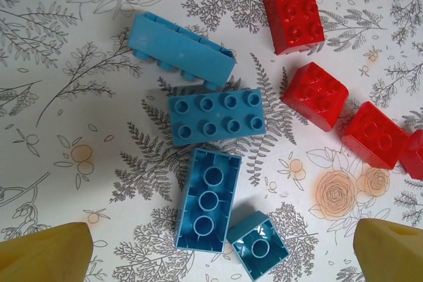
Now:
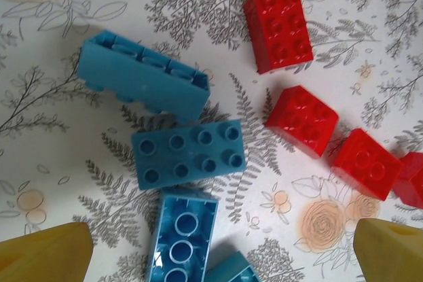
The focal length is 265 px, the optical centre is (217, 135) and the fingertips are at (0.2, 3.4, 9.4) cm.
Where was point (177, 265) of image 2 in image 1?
[205, 212]
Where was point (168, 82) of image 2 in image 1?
[202, 50]
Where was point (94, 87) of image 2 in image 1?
[140, 55]
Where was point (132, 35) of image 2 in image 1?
[169, 18]
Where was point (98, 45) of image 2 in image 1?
[146, 18]
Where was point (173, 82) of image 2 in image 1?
[205, 50]
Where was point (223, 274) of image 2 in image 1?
[244, 228]
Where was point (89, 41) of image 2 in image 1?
[139, 15]
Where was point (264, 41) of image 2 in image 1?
[280, 24]
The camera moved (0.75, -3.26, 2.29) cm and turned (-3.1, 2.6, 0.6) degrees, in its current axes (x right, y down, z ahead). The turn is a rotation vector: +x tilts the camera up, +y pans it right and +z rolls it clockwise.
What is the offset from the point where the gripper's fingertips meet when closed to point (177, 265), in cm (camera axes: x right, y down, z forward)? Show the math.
In image 1: (205, 212)
Lens distortion: small
Corrected for the turn = (205, 212) rotated by (3.1, -2.6, -0.6) degrees = (194, 197)
Parallax in y = 197 − 265 = -68 px
Pixels from centre = 197 − 135 = 62 px
Depth = (focal length × move down − pixels from centre × move ahead) ÷ parallax = (265 × (-3.26) − 62 × 2.29) ÷ (-68) = (-863.9 − 141.98) ÷ (-68) = -1005.88 ÷ (-68) = 14.8 cm
Right of the camera = (x − centre x) × depth ÷ focal length = (177 − 217) × 14.8 ÷ 265 = -2.2 cm
Down from the camera = (y − centre y) × depth ÷ focal length = (265 − 135) × 14.8 ÷ 265 = 7.3 cm
From the fingertips = (right, down, depth) − fingertips = (-2.2, 7.3, 14.8) − (0.2, 3.4, 9.4) = (-2.4, 3.9, 5.4) cm
If I closed now, would that point be between the fingertips? no
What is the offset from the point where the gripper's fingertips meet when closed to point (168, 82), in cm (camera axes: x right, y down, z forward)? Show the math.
In image 1: (202, 50)
Lens distortion: small
Corrected for the turn = (202, 50) rotated by (3.1, -2.6, -0.6) degrees = (189, 34)
Parallax in y = 34 − 82 = -48 px
Pixels from centre = 34 − 135 = -101 px
Depth = (focal length × move down − pixels from centre × move ahead) ÷ parallax = (265 × (-3.26) − (-101) × 2.29) ÷ (-48) = (-863.9 − (-231.29)) ÷ (-48) = -632.61 ÷ (-48) = 13.2 cm
Right of the camera = (x − centre x) × depth ÷ focal length = (168 − 217) × 13.2 ÷ 265 = -2.4 cm
Down from the camera = (y − centre y) × depth ÷ focal length = (82 − 135) × 13.2 ÷ 265 = -2.6 cm
From the fingertips = (right, down, depth) − fingertips = (-2.4, -2.6, 13.2) − (0.2, 3.4, 9.4) = (-2.6, -6.0, 3.8) cm
If I closed now, would that point be between the fingertips? no
